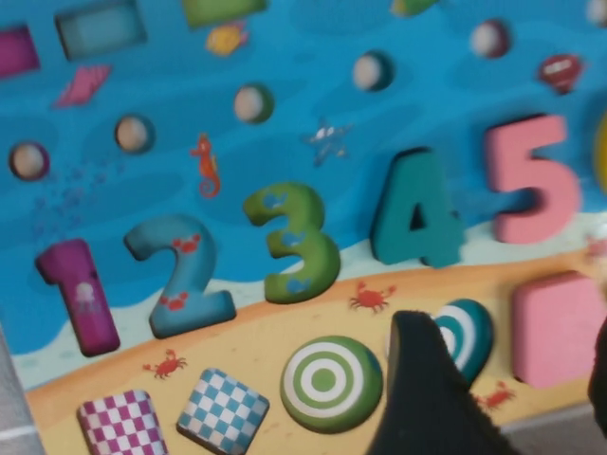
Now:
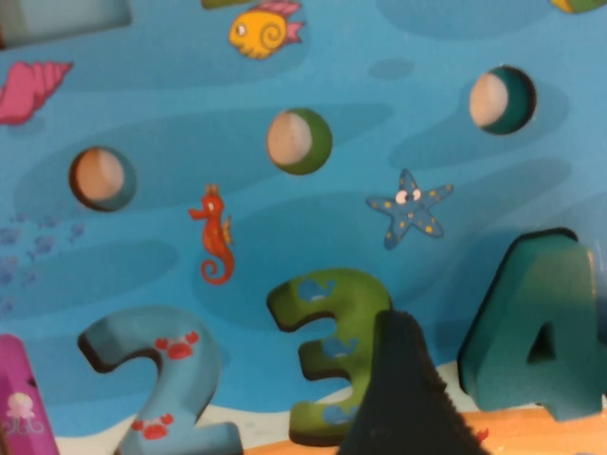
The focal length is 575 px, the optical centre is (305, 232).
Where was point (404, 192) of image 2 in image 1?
[322, 130]
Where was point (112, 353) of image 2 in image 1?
[145, 249]
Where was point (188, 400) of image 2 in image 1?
[196, 280]
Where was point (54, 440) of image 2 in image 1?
[109, 311]
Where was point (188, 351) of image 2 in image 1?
[194, 246]
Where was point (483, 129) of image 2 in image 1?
[365, 89]
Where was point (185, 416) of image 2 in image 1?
[195, 292]
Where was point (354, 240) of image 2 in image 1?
[294, 163]
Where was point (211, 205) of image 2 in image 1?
[203, 146]
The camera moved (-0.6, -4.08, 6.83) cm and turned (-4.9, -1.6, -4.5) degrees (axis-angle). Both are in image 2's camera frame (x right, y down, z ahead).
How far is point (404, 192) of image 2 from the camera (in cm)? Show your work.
Same point in image 1: (322, 130)
Lens distortion: small
Without the rotation = (322, 130) rotated by (4.9, 1.6, 4.5) degrees = (349, 81)
Disparity in y = 81 − 192 = -111 px
Pixels from centre = 81 − 232 = -151 px
Depth = (focal length × move down − pixels from centre × move ahead) / disparity = (575 × (-4.08) − (-151) × 6.83) / (-111) = (-2346 − (-1031.33)) / (-111) = -1314.67 / (-111) = 11.8 cm
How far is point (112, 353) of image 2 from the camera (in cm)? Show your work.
Same point in image 1: (145, 249)
Lens distortion: small
Without the rotation = (145, 249) rotated by (4.9, 1.6, 4.5) degrees = (163, 188)
Disparity in y = 188 − 353 = -165 px
Pixels from centre = 188 − 232 = -44 px
Depth = (focal length × move down − pixels from centre × move ahead) / disparity = (575 × (-4.08) − (-44) × 6.83) / (-165) = (-2346 − (-300.52)) / (-165) = -2045.48 / (-165) = 12.4 cm
